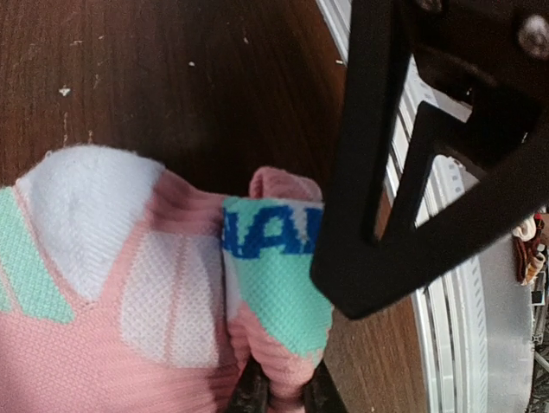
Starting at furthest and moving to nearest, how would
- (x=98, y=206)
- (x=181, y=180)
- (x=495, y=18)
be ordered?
(x=181, y=180) → (x=98, y=206) → (x=495, y=18)

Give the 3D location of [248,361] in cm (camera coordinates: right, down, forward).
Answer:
(-0.8, 4.8, 8.2)

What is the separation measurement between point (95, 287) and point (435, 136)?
13.0cm

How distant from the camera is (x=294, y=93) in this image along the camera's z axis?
0.452 ft

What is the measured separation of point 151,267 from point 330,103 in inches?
4.92

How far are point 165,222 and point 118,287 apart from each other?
0.023m

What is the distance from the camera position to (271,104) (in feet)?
0.419

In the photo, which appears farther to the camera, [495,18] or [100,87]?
[100,87]

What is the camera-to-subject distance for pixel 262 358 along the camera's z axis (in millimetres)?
73

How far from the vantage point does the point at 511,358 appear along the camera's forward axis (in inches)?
12.00

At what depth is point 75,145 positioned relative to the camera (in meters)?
0.079

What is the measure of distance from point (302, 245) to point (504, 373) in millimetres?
443

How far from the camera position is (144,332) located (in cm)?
7.0

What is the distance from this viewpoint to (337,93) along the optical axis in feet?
0.519

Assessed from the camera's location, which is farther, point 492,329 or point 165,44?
point 492,329

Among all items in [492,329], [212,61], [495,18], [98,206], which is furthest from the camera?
[492,329]

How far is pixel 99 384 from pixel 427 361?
195 millimetres

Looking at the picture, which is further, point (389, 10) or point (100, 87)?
point (100, 87)

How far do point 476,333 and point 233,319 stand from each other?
0.264 m

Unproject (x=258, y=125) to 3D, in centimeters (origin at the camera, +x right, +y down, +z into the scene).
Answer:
(-0.7, -3.4, 12.1)

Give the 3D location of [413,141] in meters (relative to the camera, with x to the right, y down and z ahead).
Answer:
(0.058, -0.028, 0.111)

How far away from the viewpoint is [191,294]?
77mm

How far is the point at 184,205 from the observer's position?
8.8cm
